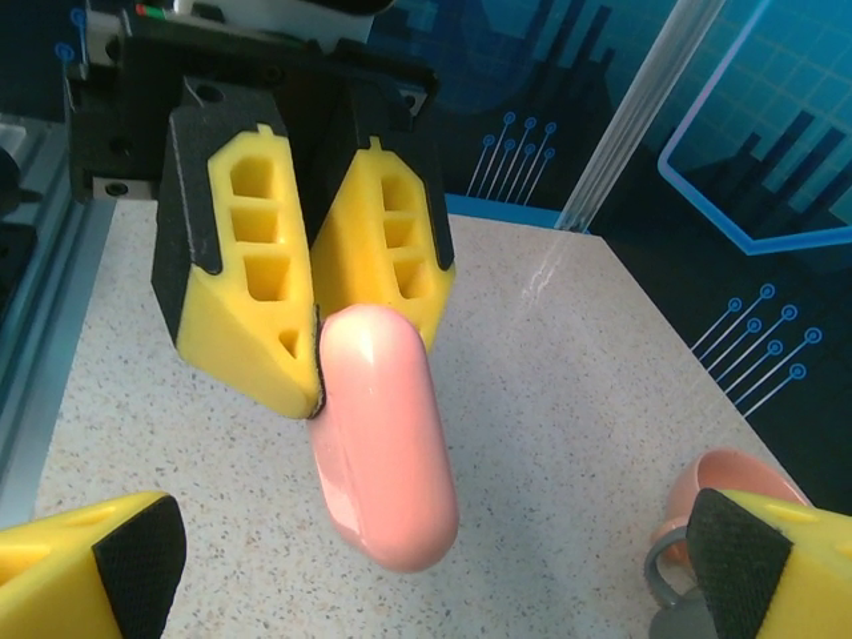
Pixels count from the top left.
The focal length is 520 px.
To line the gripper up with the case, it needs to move 1 centimeter to the left.
